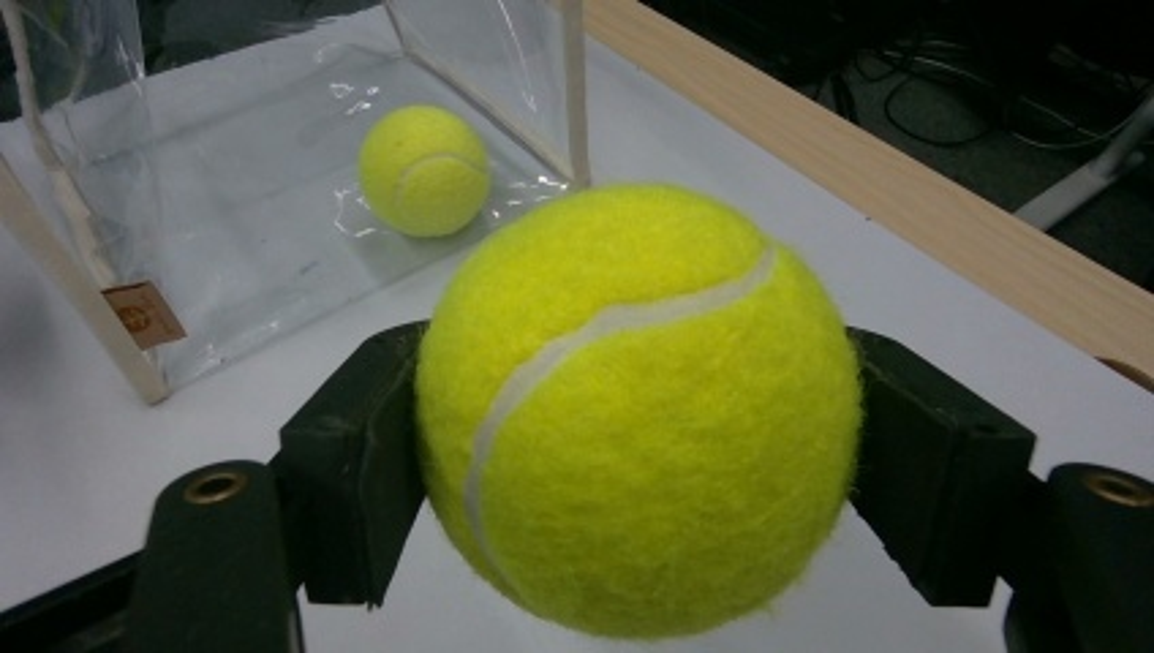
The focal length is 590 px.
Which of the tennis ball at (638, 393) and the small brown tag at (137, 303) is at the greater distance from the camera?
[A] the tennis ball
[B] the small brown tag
B
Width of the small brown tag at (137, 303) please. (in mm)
19 mm
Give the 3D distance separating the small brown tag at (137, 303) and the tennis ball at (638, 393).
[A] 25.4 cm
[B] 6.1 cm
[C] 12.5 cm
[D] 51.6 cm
A
